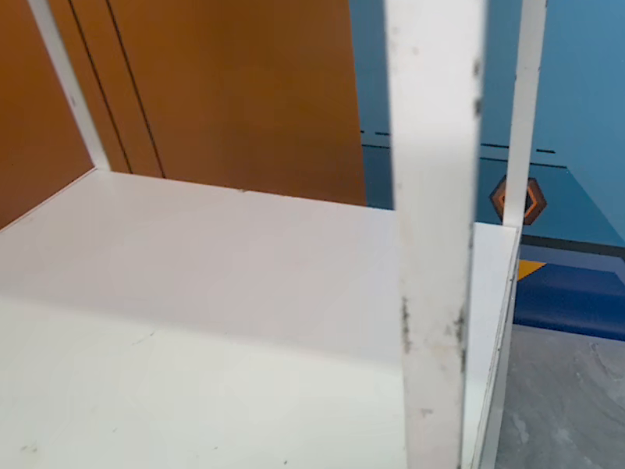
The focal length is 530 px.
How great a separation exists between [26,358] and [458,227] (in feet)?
0.804

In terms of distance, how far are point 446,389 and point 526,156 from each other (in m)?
0.207

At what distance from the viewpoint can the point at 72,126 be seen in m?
0.576

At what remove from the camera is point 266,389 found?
231 millimetres

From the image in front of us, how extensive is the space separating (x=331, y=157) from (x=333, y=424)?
29.1 centimetres

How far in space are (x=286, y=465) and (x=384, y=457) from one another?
0.035 m

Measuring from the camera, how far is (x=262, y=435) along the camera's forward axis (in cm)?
21.3

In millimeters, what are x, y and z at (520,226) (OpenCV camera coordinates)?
(122, -5, 292)

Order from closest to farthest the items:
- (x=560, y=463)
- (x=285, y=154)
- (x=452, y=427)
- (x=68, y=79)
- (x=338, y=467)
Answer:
(x=452, y=427)
(x=338, y=467)
(x=560, y=463)
(x=68, y=79)
(x=285, y=154)

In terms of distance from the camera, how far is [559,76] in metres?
0.350

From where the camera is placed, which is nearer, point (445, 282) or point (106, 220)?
point (445, 282)

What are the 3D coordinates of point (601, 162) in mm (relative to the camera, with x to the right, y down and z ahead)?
(222, -53, 368)

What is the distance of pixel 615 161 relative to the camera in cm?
36.2

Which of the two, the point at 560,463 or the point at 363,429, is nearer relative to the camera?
the point at 363,429

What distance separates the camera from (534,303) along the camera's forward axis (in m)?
0.459

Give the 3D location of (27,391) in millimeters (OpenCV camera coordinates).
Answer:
(-110, 61, 254)

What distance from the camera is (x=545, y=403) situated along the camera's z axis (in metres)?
0.380

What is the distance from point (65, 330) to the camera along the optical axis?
11.05 inches

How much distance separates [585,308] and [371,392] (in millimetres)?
313

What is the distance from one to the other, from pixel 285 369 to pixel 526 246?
28.0cm

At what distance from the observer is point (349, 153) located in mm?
459

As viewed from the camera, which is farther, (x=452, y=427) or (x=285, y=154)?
(x=285, y=154)

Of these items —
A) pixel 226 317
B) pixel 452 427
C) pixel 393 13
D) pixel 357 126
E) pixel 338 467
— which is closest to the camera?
pixel 393 13
